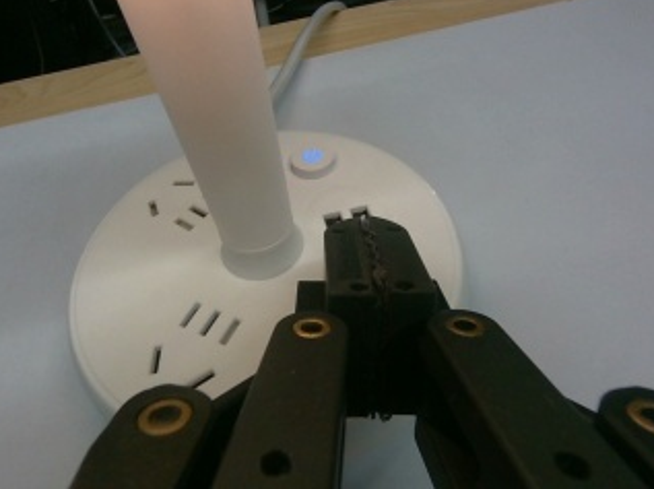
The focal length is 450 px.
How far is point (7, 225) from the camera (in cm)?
19.5
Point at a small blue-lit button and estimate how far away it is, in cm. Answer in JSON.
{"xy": [312, 161], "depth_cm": 15.3}
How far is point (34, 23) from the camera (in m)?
1.139
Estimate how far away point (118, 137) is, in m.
0.228
